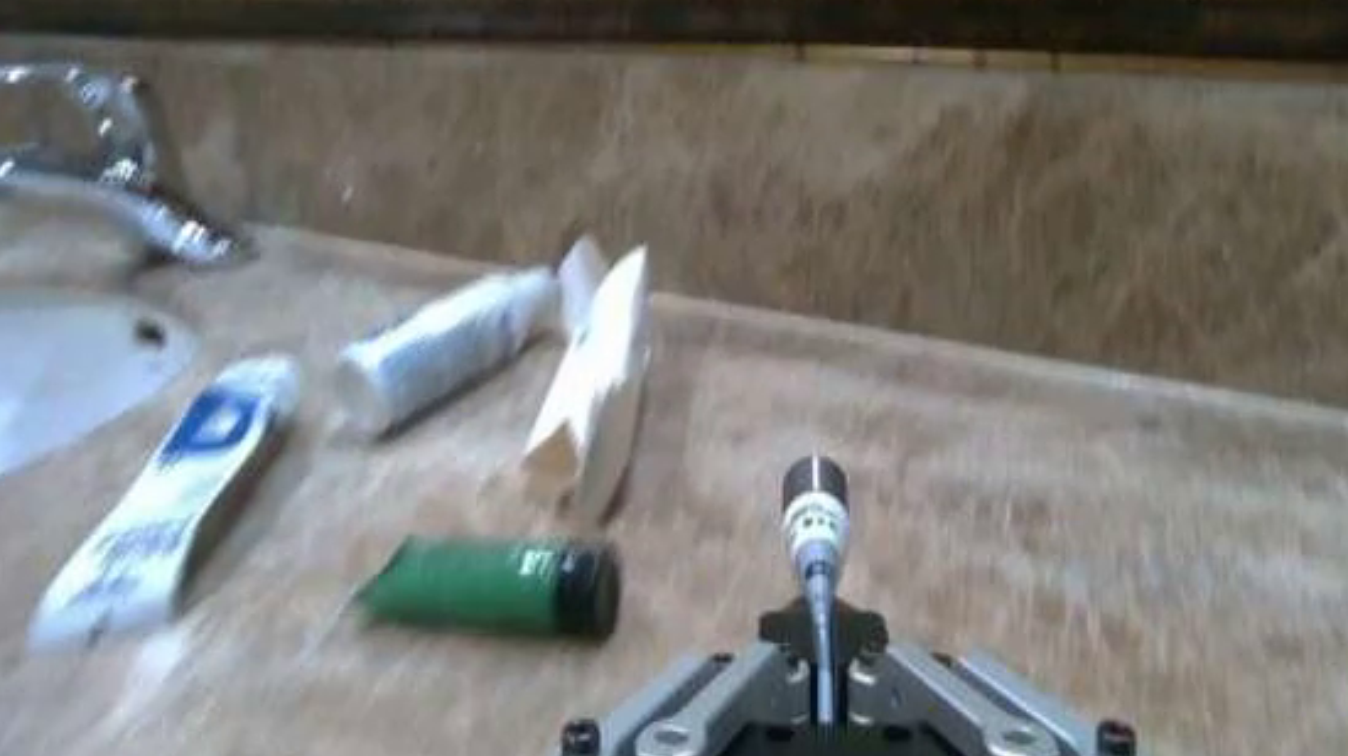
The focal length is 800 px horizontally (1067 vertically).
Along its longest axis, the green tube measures 10 centimeters.
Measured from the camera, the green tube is 30 centimeters away.
